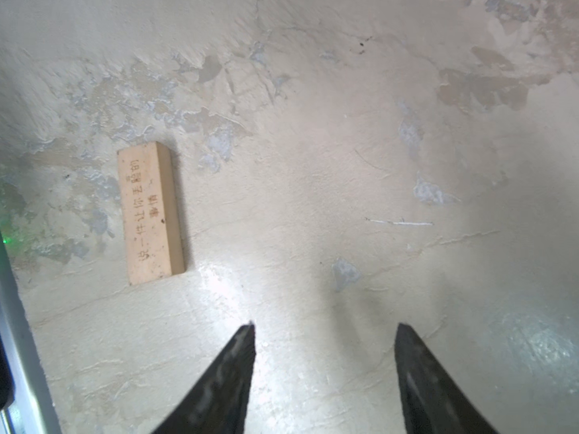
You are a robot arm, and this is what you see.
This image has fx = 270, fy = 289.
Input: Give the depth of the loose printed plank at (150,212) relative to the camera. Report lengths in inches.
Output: The loose printed plank at (150,212) appears at a camera distance of 6.0 inches.
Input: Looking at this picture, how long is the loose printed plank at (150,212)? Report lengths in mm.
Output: Lengthwise, the loose printed plank at (150,212) comes in at around 74 millimetres.
